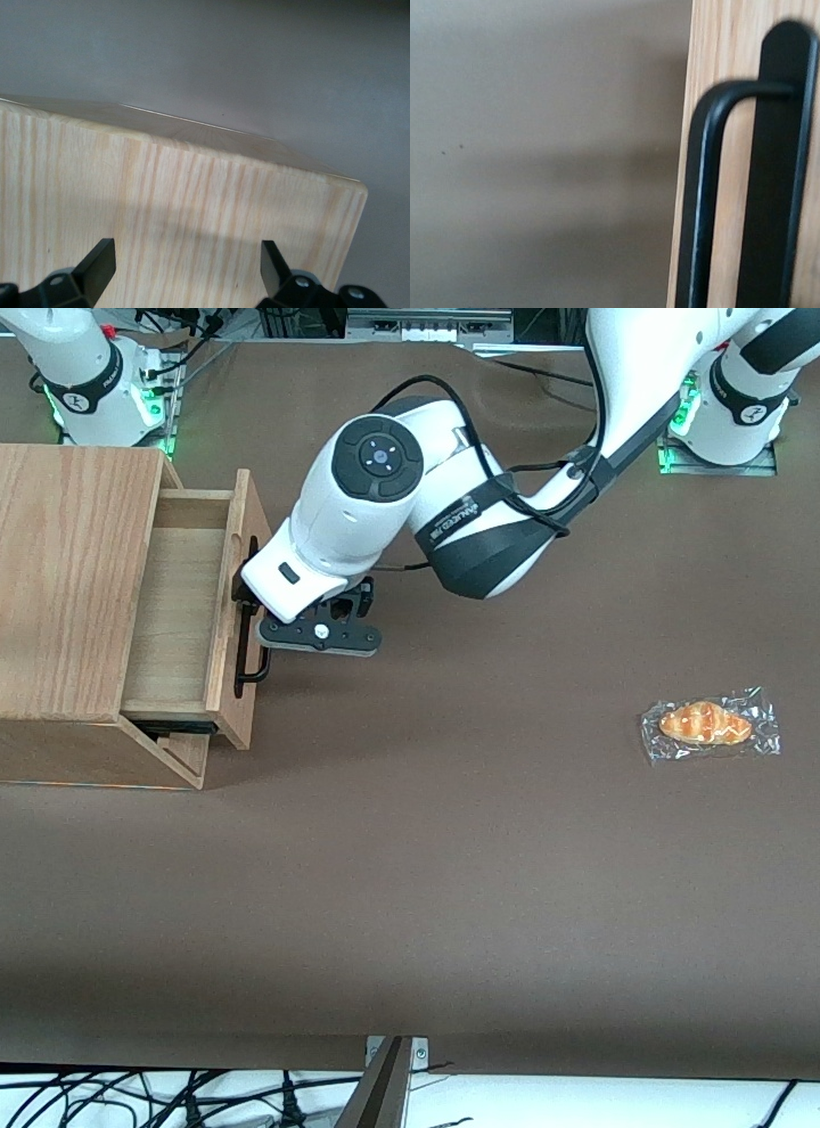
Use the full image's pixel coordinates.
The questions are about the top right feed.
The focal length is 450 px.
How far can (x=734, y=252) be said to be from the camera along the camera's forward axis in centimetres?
19.1

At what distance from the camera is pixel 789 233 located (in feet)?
0.525

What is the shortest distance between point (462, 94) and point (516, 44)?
0.057 meters

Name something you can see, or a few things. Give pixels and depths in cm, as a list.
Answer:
- bar [696,248]: 16.0 cm

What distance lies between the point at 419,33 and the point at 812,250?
1.006 feet

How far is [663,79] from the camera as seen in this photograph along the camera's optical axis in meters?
0.397

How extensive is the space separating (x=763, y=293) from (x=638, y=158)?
24.2 cm

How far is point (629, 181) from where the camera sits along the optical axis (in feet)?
1.338

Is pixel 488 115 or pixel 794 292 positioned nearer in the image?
pixel 794 292

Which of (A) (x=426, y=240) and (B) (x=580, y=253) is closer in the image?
(A) (x=426, y=240)

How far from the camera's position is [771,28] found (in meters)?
0.175

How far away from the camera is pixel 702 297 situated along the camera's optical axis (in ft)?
0.540

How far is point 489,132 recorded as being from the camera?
14.38 inches

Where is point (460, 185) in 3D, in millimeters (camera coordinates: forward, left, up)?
(367, 124, -25)

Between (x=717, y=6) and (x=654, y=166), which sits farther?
(x=654, y=166)

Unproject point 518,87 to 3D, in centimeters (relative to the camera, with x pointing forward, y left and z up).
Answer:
(36.4, 7.7, 5.3)

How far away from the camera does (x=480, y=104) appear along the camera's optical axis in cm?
35.9

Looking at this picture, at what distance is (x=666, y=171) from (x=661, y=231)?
2.34 inches
